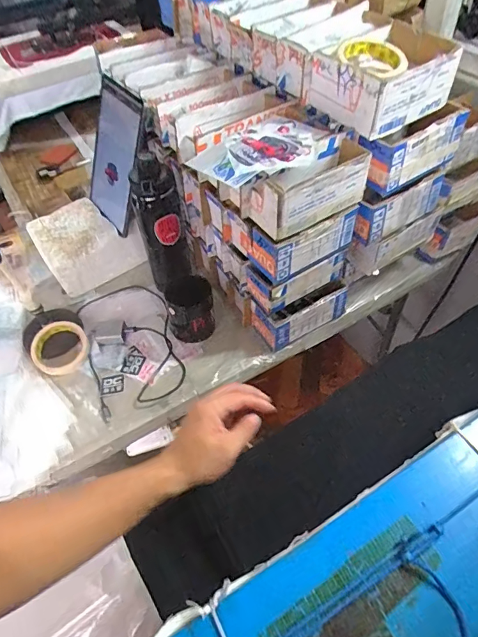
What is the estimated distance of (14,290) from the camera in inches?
35.16

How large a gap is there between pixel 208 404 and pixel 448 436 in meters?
0.241

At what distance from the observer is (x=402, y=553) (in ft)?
1.077

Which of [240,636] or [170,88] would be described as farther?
[170,88]

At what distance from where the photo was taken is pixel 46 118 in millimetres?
1443

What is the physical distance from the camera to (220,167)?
0.561 meters

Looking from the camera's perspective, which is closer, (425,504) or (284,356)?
(425,504)

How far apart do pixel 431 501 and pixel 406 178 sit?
464 millimetres

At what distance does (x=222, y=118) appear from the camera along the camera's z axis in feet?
2.242

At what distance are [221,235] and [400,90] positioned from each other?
1.068ft

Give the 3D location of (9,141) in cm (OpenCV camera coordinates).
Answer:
(-75.6, -58.4, 143.2)

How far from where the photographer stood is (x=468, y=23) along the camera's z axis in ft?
2.743

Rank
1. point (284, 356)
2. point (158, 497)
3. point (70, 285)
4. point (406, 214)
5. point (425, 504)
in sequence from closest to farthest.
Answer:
1. point (425, 504)
2. point (158, 497)
3. point (406, 214)
4. point (284, 356)
5. point (70, 285)

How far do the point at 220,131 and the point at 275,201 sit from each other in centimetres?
18.6

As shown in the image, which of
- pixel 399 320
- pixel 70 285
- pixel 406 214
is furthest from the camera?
pixel 399 320

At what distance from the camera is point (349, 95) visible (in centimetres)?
57.5

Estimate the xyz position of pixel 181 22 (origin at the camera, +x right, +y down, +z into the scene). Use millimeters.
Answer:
(-108, -560, 822)

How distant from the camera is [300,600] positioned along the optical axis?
317mm

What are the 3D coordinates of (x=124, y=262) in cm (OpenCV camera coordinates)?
(-23.6, -11.7, 90.1)

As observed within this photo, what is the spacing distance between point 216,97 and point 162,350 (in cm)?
43.9

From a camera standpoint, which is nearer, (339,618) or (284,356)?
(339,618)

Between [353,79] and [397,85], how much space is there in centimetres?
5.7

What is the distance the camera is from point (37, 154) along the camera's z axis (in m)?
1.520
